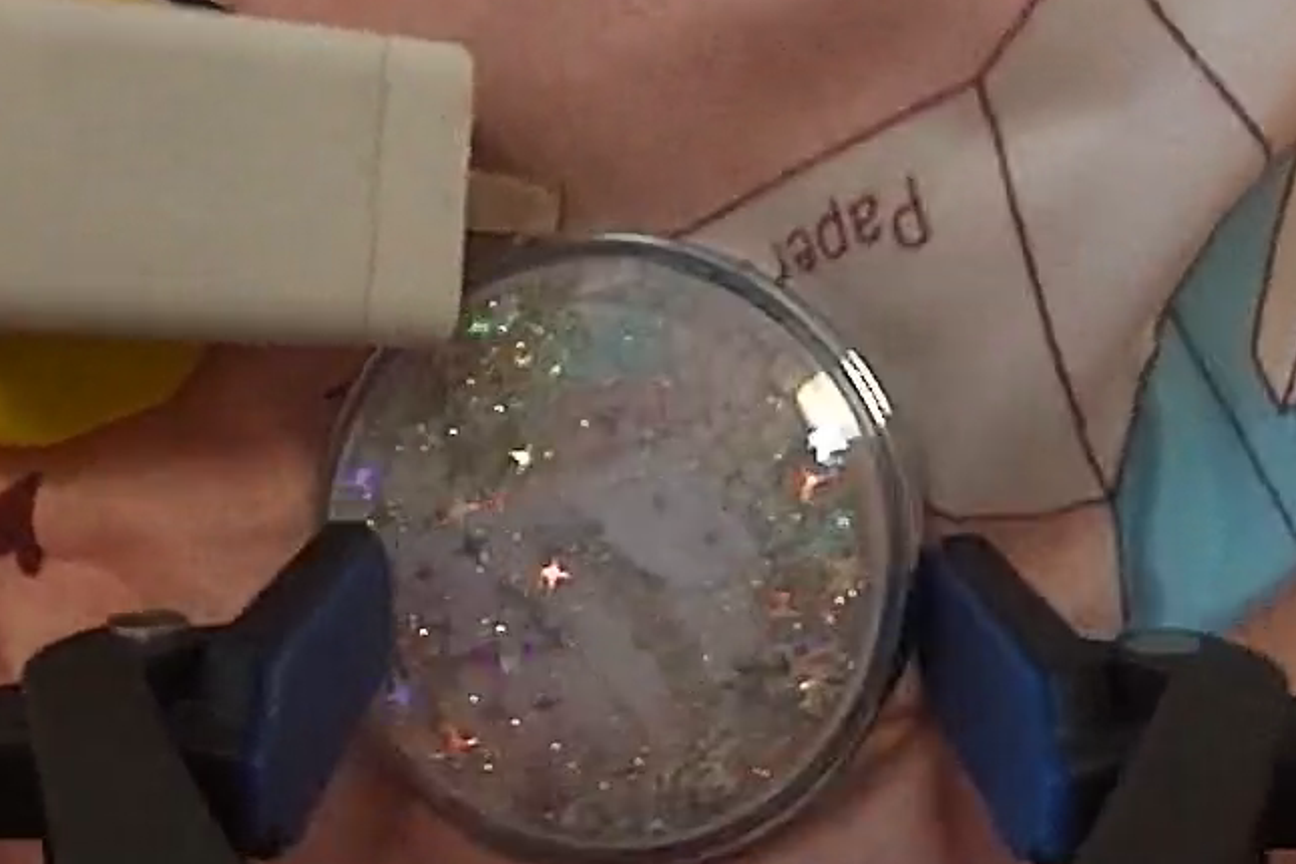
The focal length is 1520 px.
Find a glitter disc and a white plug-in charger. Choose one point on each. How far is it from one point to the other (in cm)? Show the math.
Glitter disc: at (645, 515), depth ≈ 13.5 cm
White plug-in charger: at (143, 171), depth ≈ 13.5 cm
Offset in the image plane ≈ 5.6 cm
Depth offset = 13.5 − 13.5 = 0.0 cm
Distance = √(offset in the image plane² + depth offset²) = √(5.6² + 0.0²) = 5.6 cm
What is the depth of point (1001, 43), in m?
0.144
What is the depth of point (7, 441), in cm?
15.3
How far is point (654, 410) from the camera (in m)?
0.137
